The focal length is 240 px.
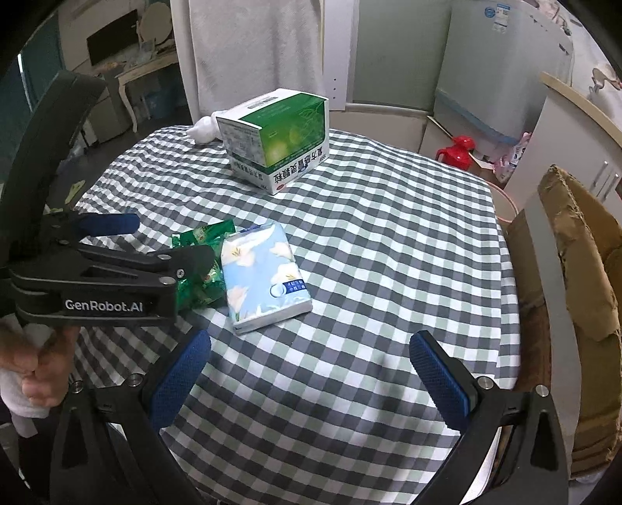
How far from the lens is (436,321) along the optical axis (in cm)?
15.2

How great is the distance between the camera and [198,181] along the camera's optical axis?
245mm

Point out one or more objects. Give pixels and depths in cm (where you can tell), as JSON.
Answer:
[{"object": "red kettle", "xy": [459, 149], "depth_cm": 71.0}, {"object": "brown cardboard box", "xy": [575, 272]}, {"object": "packet", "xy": [216, 289], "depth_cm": 14.8}, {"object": "tissue pack", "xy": [264, 272], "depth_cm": 15.3}]

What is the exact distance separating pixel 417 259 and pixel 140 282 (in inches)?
7.37

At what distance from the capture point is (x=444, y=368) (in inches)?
2.96

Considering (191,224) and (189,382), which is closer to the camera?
(189,382)

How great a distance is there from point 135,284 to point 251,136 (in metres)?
0.156

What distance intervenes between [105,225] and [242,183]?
0.148 m

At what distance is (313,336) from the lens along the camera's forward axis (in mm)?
149

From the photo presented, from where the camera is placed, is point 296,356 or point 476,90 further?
point 476,90

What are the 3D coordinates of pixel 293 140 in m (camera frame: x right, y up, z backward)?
(-0.016, 0.110, -0.200)

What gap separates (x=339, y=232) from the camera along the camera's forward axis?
196 millimetres

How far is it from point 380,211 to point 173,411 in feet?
0.689

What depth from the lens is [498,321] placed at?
0.143 m

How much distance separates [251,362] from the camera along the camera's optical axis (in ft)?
0.468

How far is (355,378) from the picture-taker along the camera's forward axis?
0.134 metres

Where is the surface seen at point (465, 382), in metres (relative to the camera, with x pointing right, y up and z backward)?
(0.055, -0.043, -0.065)
